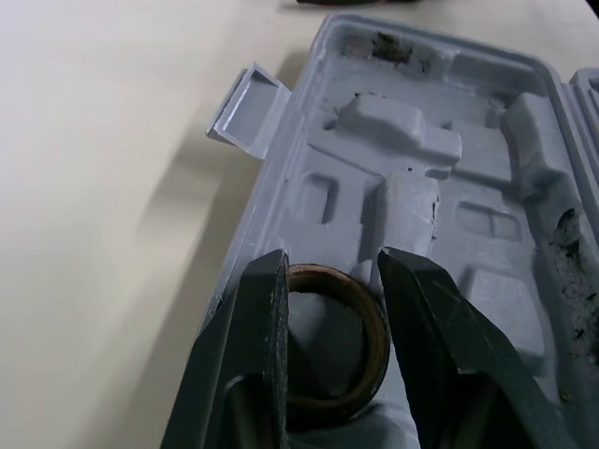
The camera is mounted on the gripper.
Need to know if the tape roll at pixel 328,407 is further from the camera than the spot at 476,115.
No.
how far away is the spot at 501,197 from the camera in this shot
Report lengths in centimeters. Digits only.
14.5
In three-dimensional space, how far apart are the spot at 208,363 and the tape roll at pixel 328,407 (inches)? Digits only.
1.5
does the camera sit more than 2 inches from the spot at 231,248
Yes.
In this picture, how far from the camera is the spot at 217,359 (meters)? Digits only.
0.062
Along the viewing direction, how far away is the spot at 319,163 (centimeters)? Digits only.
14.0
